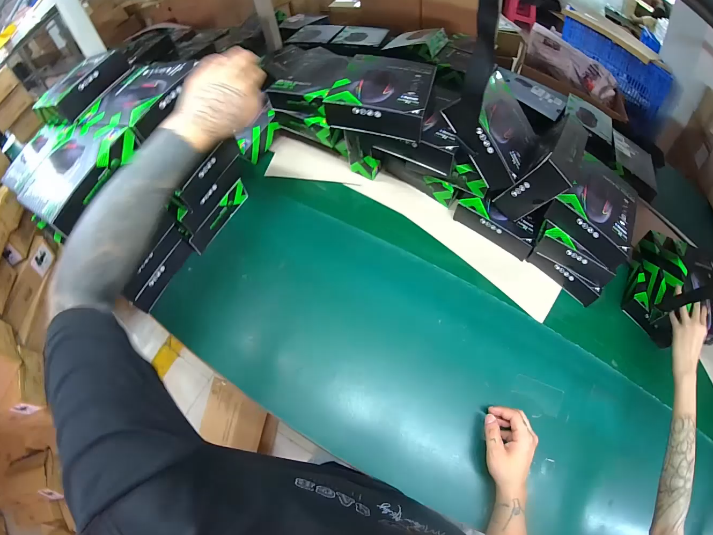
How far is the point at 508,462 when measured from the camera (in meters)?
0.348

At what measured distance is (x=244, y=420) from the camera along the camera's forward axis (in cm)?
92.7

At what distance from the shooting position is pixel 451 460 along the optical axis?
412mm

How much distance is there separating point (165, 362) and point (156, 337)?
18.9cm

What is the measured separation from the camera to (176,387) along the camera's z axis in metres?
1.095

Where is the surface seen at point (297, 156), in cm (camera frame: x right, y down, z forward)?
(-12.8, -25.3, 71.2)

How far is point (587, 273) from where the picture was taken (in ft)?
1.566

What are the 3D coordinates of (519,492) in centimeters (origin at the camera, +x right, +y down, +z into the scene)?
(23.6, 29.9, 33.1)

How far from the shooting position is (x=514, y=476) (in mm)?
338

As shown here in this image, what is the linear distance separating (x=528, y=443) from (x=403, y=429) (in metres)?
0.189

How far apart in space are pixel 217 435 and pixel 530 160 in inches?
43.31

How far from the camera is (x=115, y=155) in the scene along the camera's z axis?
0.308 m

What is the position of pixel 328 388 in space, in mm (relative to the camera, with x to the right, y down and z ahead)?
(-40, 185, 480)

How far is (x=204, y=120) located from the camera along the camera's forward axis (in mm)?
317

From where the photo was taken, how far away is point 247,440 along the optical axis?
0.906m

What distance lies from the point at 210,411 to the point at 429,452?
2.584 ft
